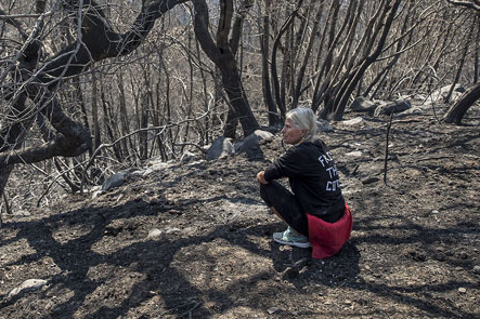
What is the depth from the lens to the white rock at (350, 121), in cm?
697.3
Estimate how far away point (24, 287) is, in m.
3.416
